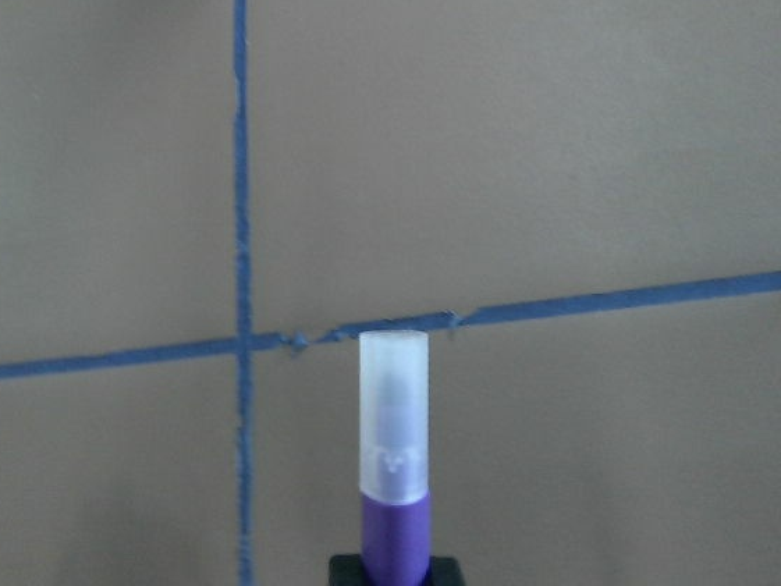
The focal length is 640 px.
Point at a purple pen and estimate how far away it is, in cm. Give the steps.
Pixel: (396, 544)
Edge pixels: (359, 458), (426, 458)
Span in pixels = 426 - 359 = 67 px
Actual span ≈ 1.5 cm
Depth = focal length · actual span / span in pixels = 640 · 1.5 / 67 = 14.3 cm
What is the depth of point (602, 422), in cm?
32.2
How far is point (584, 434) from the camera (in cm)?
32.2
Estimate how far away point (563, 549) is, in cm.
30.5
